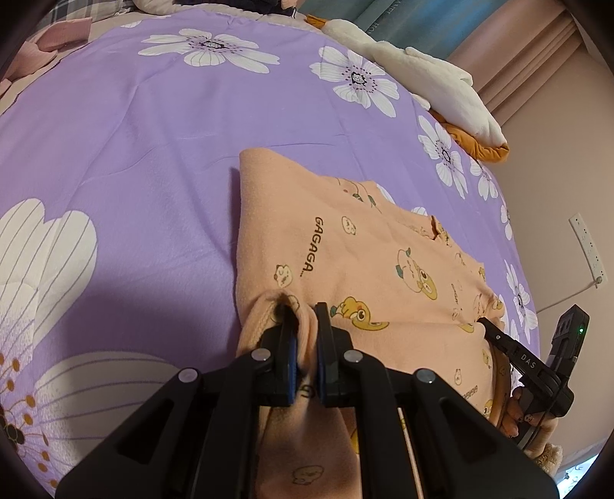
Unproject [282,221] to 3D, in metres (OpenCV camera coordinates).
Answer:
(-0.013, -0.015, 0.118)

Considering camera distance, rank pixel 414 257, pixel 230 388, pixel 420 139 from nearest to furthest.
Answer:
pixel 230 388
pixel 414 257
pixel 420 139

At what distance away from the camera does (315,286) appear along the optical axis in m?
0.12

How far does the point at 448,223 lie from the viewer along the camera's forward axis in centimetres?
31.4

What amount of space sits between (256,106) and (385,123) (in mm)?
294

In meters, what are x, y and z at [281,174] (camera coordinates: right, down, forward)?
(-0.015, -0.042, 0.127)

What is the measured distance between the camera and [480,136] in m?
0.57

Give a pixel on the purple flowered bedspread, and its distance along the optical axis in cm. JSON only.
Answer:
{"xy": [134, 146], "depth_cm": 10.9}

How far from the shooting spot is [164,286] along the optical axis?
88mm

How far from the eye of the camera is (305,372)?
83mm

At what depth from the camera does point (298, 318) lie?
9.7 centimetres

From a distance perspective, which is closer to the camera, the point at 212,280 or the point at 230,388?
the point at 230,388

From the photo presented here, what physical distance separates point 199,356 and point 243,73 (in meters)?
0.32

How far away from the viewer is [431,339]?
127mm

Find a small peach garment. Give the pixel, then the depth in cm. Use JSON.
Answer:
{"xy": [368, 261], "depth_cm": 15.1}

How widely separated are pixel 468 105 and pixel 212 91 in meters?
0.74

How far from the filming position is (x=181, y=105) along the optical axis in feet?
0.49

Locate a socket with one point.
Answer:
[587,245]

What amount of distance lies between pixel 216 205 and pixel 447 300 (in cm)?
20.7

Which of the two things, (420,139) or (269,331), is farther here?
(420,139)
